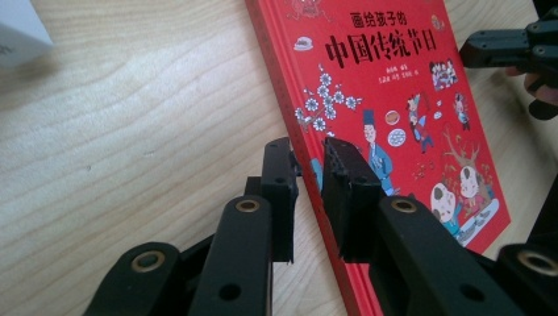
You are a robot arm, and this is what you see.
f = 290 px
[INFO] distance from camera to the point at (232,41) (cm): 13.5
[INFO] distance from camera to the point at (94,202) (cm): 9.8
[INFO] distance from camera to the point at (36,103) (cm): 9.4
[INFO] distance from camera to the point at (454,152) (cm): 20.1
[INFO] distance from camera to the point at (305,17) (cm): 14.2
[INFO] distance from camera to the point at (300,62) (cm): 13.5
